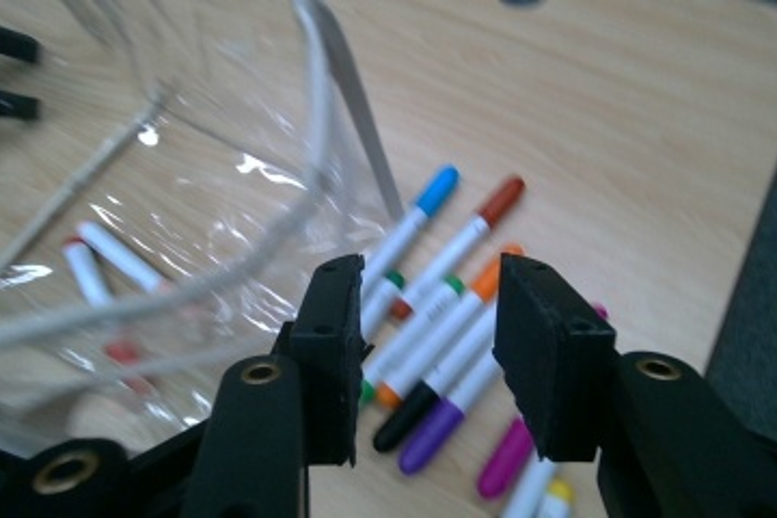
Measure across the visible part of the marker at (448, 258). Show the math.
Real size ≈ 13.1 cm
Endpoints: (396, 317), (519, 180)
Apparent size = √((519 - 396)² + (317 - 180)²) = 184 px
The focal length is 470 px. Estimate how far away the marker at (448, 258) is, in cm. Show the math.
Distance = focal length · real size / apparent size = 470 · 13.1 / 184 = 33.5 cm
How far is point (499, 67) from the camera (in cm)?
40.1
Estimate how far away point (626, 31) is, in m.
0.412
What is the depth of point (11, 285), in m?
0.333
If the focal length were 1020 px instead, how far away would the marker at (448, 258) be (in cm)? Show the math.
Distance = focal length · real size / apparent size = 1020 · 13.1 / 184 = 72.6 cm
